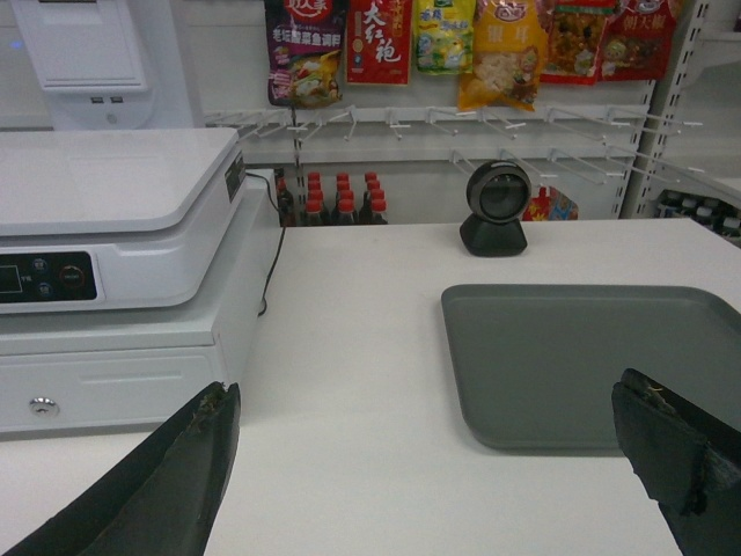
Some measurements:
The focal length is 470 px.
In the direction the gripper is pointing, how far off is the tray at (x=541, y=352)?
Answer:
About 313 mm.
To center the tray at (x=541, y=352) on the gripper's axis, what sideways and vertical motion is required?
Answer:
Right by 161 mm, then down by 237 mm.
